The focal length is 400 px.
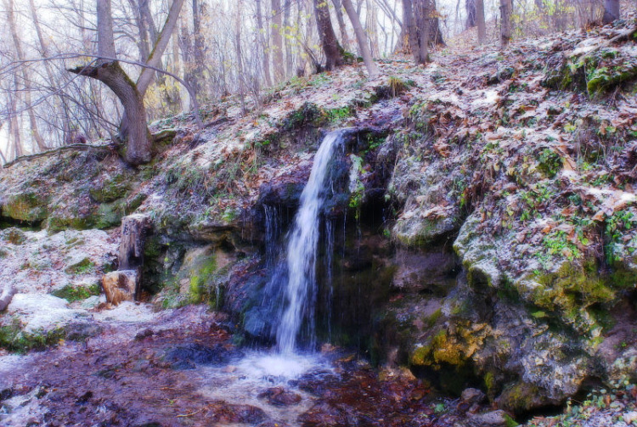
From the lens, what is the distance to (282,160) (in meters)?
8.46

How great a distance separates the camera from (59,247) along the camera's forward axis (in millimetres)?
9312

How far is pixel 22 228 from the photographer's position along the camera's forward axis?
36.2 ft

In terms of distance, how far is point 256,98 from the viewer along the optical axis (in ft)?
34.7

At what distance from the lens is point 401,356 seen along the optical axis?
15.2 ft

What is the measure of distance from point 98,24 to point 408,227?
9.78 metres

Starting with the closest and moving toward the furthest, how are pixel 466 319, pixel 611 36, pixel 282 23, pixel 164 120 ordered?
pixel 466 319, pixel 611 36, pixel 164 120, pixel 282 23

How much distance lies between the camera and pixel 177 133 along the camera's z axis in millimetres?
11500

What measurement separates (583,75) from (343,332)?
447cm

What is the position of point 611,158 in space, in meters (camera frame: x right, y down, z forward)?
(2.73, -0.52, 3.71)

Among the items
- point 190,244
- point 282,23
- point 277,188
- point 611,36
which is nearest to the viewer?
point 611,36

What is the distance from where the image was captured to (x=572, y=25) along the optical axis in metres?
9.38

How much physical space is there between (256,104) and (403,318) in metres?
7.93

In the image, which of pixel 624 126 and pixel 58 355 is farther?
pixel 58 355

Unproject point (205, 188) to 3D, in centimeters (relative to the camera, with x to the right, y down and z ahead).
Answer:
(-239, -54, 844)

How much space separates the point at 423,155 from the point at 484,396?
315 cm

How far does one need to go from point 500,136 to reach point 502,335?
234 centimetres

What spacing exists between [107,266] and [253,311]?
425 centimetres

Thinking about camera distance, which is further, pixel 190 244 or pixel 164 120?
pixel 164 120

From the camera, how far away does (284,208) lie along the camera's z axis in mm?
6914

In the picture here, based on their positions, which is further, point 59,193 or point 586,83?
point 59,193

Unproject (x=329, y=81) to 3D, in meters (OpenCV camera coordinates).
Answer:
(0.29, -3.55, 10.72)

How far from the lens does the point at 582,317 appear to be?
3246 mm
